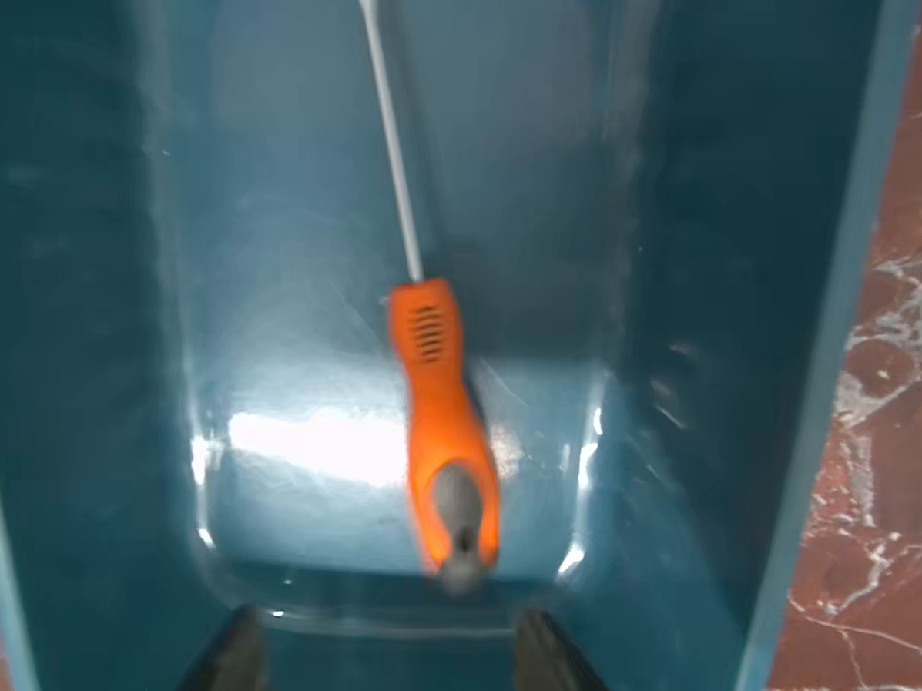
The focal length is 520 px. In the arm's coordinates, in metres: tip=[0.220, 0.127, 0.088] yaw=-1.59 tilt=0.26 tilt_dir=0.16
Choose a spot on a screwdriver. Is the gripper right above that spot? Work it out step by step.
Screwdriver: pixel (452, 471)
Where the gripper would land: (403, 490)
Gap right in the image ≈ 0.013 m
Gap up in the image ≈ 0.008 m
Image right, in the arm's axes = (cos(yaw), sin(yaw)) = (cos(-1.59), sin(-1.59)) = (-0.019, -1.000)
Image up, in the arm's axes = (-sin(yaw), cos(yaw)) = (1.000, -0.019)
Move = gap right · image right + gap up · image up = 0.013 · (-0.019, -1.000) + 0.008 · (1.000, -0.019) = (0.008, -0.013) m
Goal = tip + move = (0.220, 0.127) + (0.008, -0.013) = (0.228, 0.114) m
Length of the move = √(0.008² + (-0.013)²) = 0.015 m
Lined up (within 0.02 m)? 0.015 < 0.02, so yes
